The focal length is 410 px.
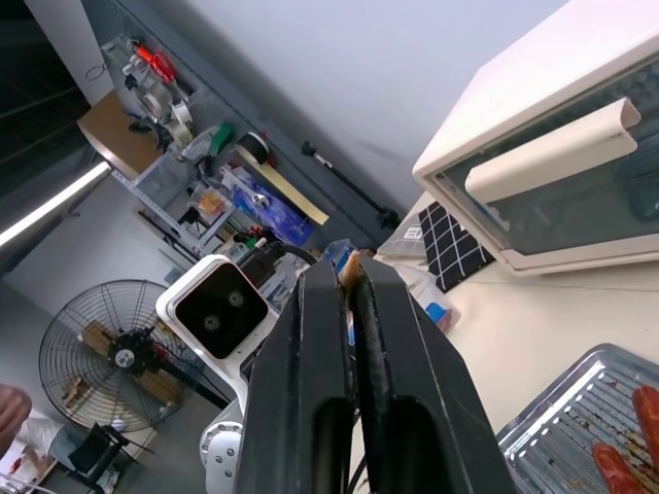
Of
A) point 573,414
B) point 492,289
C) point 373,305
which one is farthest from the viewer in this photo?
point 492,289

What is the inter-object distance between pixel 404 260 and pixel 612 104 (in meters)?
0.528

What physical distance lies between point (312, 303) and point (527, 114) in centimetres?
29.2

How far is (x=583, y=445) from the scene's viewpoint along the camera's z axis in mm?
284

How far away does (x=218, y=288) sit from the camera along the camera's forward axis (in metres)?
0.226

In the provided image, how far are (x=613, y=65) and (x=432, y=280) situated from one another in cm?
31.2

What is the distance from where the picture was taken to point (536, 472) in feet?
0.961

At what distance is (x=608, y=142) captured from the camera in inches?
9.57

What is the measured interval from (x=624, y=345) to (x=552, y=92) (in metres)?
0.209

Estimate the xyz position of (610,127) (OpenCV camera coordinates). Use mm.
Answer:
(173, -72, 239)

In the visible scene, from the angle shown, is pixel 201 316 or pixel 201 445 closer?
pixel 201 316

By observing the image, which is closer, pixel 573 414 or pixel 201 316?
pixel 201 316

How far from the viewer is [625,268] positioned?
0.379 meters

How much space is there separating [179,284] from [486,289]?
42.0 centimetres

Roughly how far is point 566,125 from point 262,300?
0.761 feet

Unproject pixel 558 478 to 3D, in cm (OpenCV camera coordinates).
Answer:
(16.6, 16.2, 28.0)

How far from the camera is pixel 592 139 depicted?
0.817 ft

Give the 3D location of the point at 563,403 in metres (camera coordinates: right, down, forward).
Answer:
(0.193, 0.125, 0.318)

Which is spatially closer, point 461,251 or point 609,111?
point 609,111

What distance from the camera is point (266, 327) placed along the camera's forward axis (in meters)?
0.237

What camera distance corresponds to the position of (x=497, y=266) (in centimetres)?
54.0

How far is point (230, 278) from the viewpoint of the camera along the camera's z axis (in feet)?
0.750

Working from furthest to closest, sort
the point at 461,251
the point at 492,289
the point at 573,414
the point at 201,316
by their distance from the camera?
the point at 461,251 → the point at 492,289 → the point at 573,414 → the point at 201,316
